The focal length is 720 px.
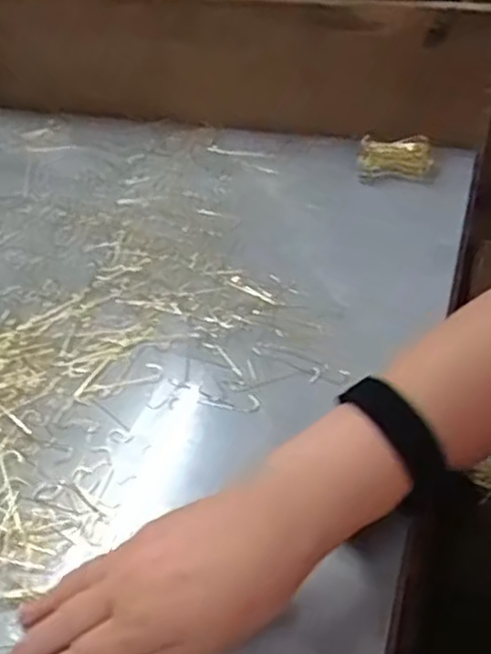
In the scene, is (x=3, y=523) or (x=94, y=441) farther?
(x=94, y=441)

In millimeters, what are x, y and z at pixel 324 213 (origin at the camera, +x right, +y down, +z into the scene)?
(77, -109, 703)

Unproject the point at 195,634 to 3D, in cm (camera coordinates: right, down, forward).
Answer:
(-2.3, 14.2, 33.2)

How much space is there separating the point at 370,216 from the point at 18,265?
0.334 metres

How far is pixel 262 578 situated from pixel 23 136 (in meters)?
0.716

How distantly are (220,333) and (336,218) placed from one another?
7.65 inches

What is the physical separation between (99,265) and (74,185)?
6.31 inches

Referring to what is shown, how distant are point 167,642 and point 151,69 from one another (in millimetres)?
768

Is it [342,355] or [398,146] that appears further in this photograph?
[398,146]

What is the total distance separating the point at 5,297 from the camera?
0.631 meters

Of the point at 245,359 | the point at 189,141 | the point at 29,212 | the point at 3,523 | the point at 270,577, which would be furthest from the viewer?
the point at 189,141

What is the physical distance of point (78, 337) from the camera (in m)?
0.583

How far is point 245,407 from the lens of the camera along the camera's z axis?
0.512 metres

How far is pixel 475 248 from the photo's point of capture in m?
0.773

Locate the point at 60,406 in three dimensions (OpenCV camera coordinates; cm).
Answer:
(-13.3, 5.7, 52.2)

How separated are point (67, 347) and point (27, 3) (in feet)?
1.781

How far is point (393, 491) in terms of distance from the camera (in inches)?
13.49

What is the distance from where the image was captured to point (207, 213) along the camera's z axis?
72.3 cm

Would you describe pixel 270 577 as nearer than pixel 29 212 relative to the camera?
Yes

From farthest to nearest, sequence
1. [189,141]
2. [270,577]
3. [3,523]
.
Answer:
[189,141] → [3,523] → [270,577]

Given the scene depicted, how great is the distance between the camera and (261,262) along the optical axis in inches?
25.34

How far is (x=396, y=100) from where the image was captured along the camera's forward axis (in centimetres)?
82.3

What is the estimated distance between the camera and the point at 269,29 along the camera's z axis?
31.12 inches
